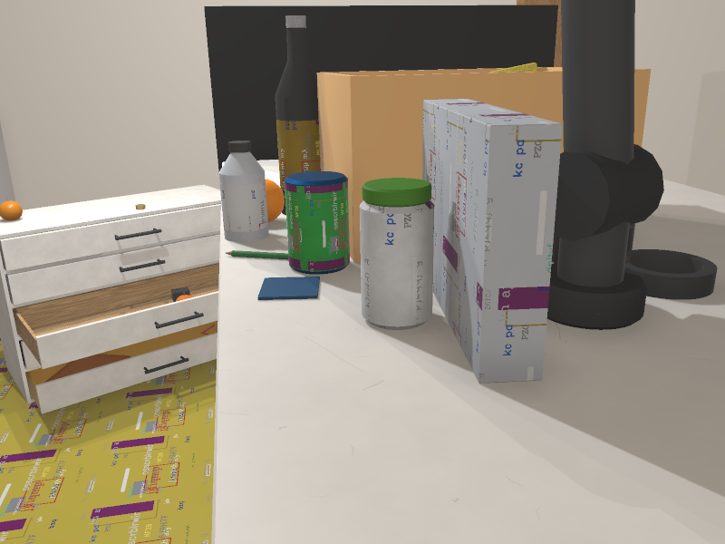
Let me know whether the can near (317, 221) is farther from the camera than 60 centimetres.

Yes.

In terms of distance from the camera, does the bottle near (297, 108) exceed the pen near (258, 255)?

Yes.

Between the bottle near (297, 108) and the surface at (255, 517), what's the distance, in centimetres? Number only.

72.6

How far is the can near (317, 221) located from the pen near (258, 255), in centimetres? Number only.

12.3

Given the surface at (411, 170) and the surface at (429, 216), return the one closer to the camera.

surface at (429, 216)

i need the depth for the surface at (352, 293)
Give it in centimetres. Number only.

68.6

